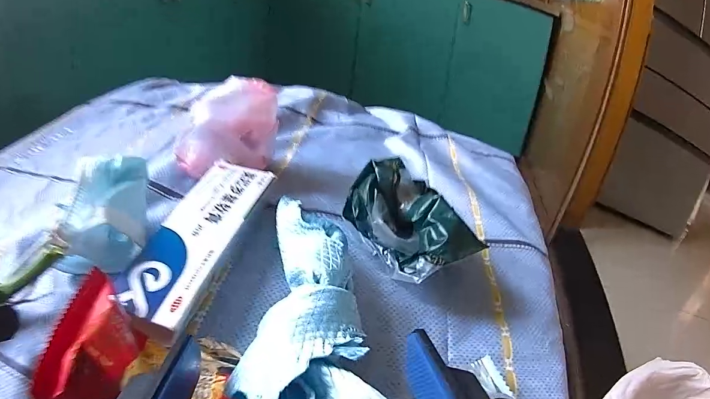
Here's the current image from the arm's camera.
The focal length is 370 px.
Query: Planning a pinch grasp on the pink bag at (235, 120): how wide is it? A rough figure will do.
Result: approximately 6 cm
